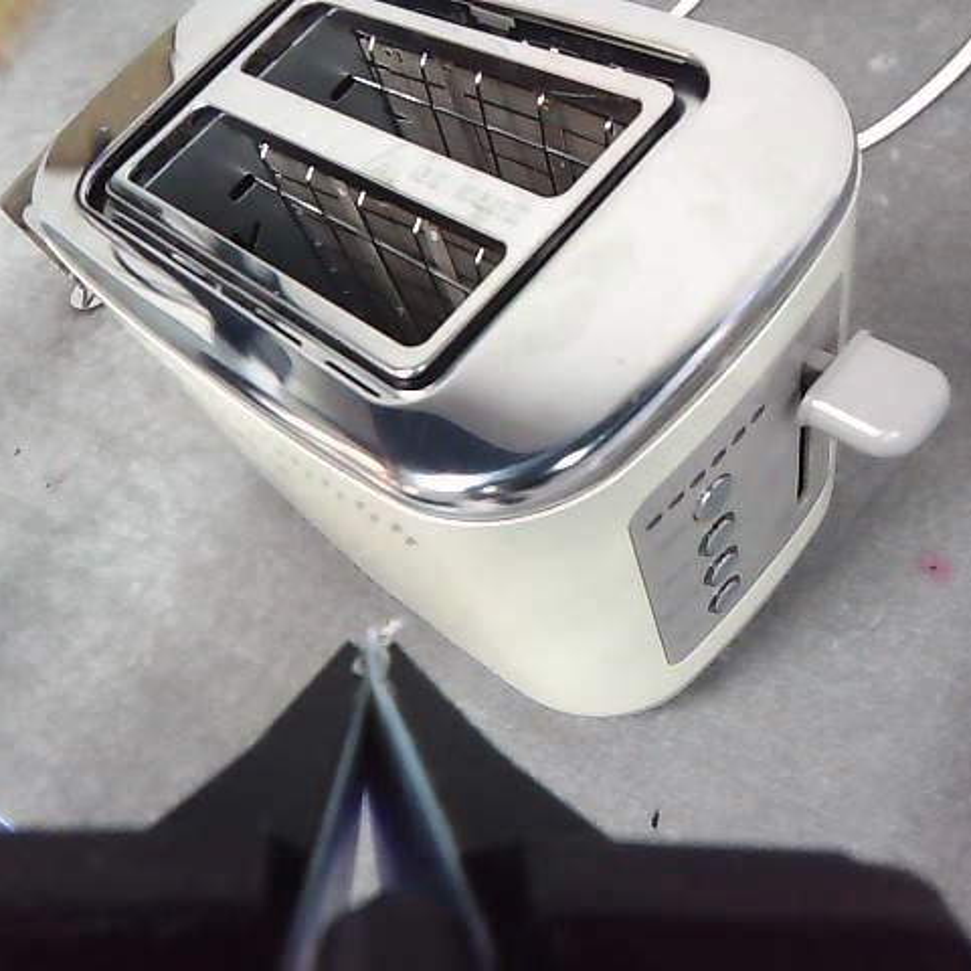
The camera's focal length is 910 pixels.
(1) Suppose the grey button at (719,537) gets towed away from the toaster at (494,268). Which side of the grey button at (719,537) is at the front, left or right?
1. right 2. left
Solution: 1
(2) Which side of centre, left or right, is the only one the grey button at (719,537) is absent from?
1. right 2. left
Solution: 2
